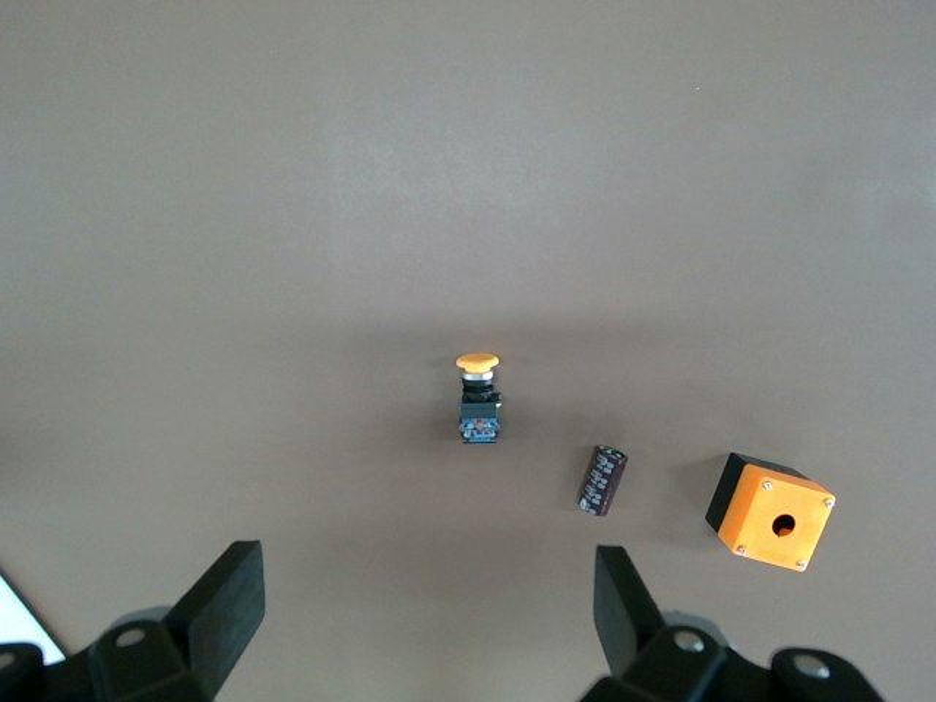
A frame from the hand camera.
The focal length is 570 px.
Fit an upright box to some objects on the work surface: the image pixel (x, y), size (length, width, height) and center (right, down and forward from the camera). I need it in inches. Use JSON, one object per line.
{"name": "yellow push button switch", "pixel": [762, 511], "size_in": [3.2, 3.1, 2.5], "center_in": [10.9, 5.6, 20.6]}
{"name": "black cylindrical capacitor", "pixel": [606, 467], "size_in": [2.5, 1.1, 1.1], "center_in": [5.0, 4.8, 21.2]}

